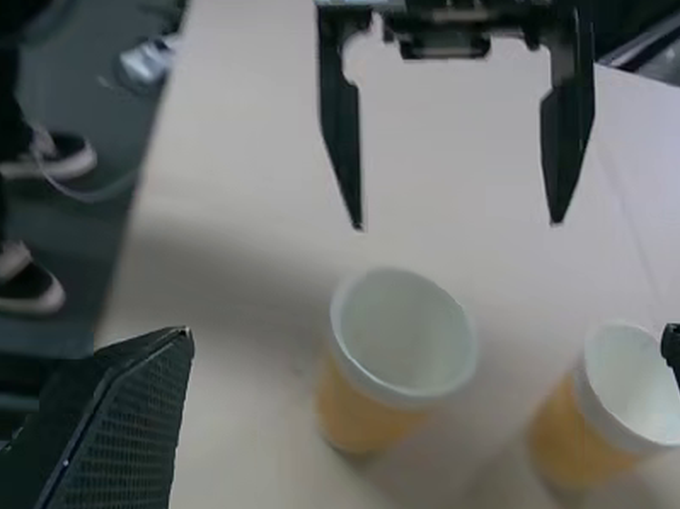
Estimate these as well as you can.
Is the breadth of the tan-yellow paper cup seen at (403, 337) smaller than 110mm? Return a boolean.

True

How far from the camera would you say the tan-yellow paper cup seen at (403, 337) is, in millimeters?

365mm.

